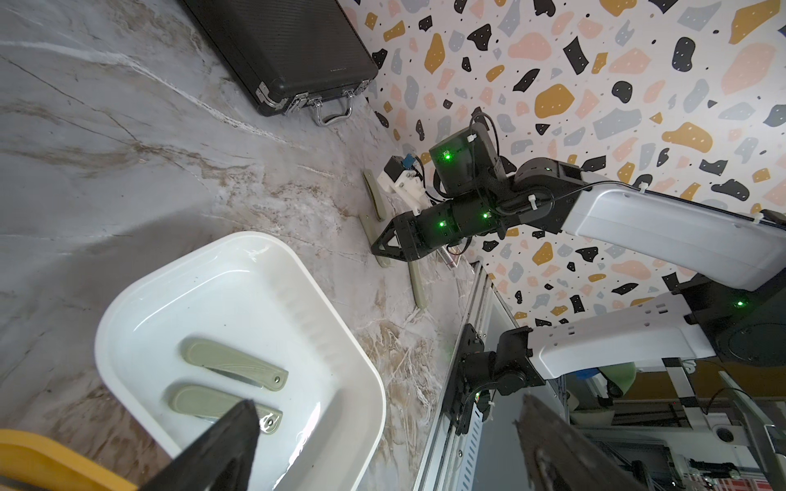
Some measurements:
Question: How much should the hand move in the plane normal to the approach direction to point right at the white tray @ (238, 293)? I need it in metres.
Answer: Left: 0.160 m, then down: 0.080 m.

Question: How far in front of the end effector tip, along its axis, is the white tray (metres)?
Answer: 0.184 m.

